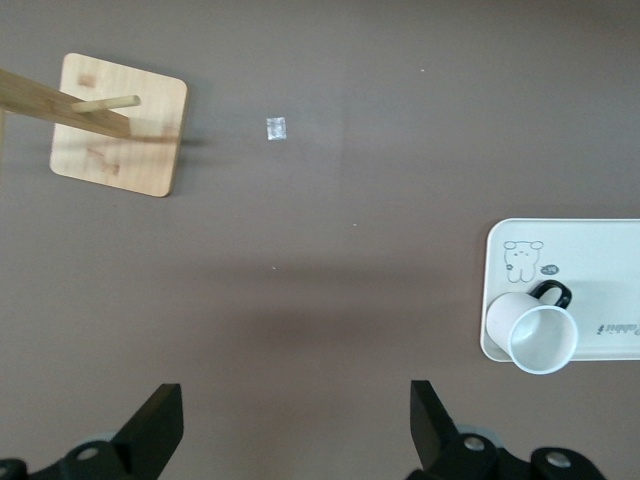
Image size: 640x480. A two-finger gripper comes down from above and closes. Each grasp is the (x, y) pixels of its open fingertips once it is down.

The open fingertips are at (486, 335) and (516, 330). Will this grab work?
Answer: Yes

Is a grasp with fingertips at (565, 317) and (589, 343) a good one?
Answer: No

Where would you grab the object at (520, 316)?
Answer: [[487, 339], [516, 337]]

